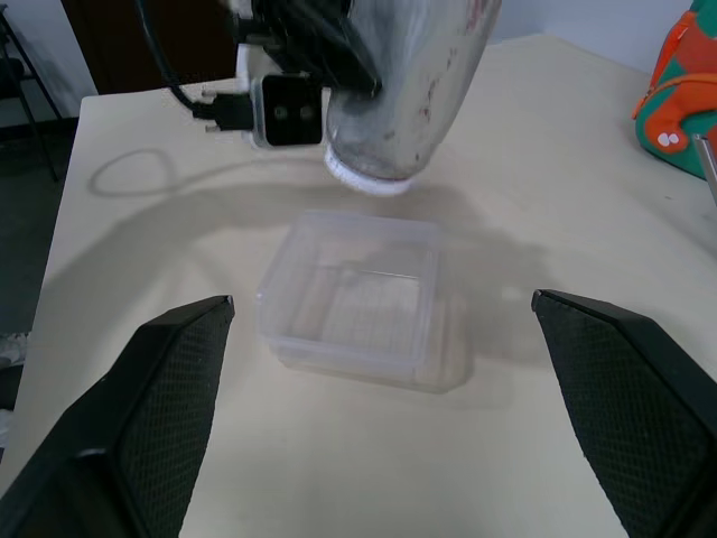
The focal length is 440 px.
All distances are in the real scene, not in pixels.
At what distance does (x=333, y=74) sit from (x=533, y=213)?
0.854ft

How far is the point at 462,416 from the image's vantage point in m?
0.254

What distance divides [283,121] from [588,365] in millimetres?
214

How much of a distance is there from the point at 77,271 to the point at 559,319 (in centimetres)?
37.6

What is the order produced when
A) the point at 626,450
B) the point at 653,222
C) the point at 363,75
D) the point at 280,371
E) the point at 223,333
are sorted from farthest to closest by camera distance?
1. the point at 653,222
2. the point at 280,371
3. the point at 363,75
4. the point at 223,333
5. the point at 626,450

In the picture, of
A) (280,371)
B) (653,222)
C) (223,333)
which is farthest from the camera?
(653,222)

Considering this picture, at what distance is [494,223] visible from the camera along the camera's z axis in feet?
1.285

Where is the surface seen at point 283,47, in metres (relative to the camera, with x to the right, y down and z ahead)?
(-0.034, -0.109, 0.222)

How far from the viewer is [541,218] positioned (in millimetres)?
397

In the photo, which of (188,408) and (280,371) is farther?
(280,371)

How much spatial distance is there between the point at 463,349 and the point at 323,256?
135mm

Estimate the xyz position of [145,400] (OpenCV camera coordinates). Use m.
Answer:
(-0.029, 0.019, 0.062)

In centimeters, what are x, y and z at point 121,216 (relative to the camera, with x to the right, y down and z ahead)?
(-21.3, -4.6, 41.2)

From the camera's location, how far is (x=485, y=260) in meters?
0.354

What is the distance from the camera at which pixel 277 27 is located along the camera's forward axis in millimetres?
216

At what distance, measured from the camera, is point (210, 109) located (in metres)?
0.255

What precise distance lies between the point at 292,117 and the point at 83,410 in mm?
219

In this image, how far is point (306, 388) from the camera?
0.895 ft

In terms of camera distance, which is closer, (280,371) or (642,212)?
(280,371)

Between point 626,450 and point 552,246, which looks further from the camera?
point 552,246

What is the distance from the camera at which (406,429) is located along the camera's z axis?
250mm

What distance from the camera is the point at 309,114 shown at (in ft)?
0.845

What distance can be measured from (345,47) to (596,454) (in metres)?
0.184
